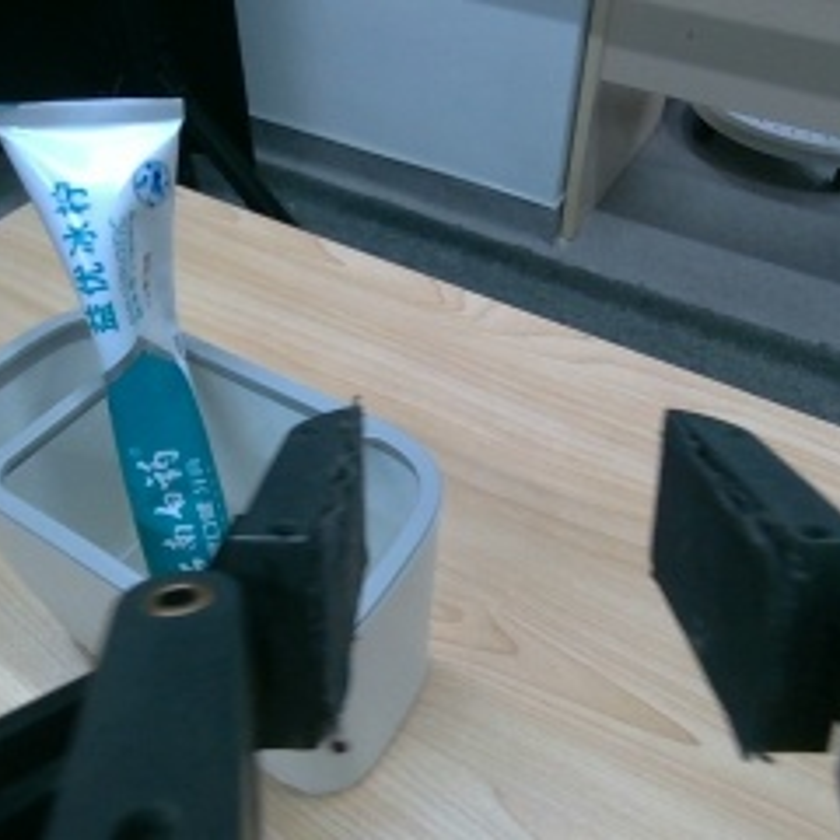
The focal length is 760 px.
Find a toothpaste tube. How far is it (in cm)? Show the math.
Position in the image: (89, 148)
Edge pixels: (83, 102), (130, 506)
Size in pixels = √((130 − 83)² + (506 − 102)²) = 407 px
Actual size ≈ 11.1 cm
Depth = focal length × actual size ÷ size in pixels = 760 × 11.1 ÷ 407 = 20.7 cm
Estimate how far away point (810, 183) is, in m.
1.69
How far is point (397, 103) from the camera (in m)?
1.53
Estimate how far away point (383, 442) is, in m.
0.21
